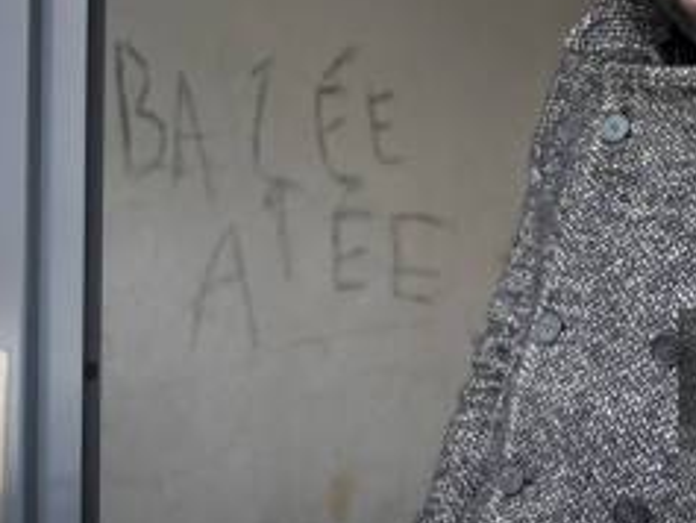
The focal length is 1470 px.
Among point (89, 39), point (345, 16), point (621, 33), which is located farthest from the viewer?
point (345, 16)

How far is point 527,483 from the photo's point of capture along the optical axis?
1.57 metres

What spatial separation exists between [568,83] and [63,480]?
0.90 metres

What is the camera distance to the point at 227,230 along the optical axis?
3.92m

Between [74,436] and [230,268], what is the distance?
187 centimetres

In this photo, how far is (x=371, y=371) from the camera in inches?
175

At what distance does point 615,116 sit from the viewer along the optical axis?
1582 mm

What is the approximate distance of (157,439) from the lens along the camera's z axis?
375 centimetres

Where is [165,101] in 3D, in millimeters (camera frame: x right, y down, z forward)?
(-450, -401, 3719)

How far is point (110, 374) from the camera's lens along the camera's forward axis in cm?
361

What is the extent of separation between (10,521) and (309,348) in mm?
2144

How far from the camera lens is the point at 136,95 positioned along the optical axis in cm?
364

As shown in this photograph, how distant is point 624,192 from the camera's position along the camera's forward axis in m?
1.55

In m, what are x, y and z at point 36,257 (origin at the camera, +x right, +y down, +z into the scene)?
(-0.43, -0.01, 2.11)

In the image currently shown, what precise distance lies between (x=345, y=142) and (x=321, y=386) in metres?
0.71

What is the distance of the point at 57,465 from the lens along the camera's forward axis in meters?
2.10

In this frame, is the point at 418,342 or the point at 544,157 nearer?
the point at 544,157

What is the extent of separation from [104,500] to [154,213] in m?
0.71

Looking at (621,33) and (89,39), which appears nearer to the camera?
(621,33)

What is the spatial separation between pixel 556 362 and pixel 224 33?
247cm

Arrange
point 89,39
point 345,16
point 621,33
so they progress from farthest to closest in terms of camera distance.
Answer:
point 345,16 > point 89,39 > point 621,33

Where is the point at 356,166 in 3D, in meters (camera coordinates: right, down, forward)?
(0.03, -0.28, 4.33)
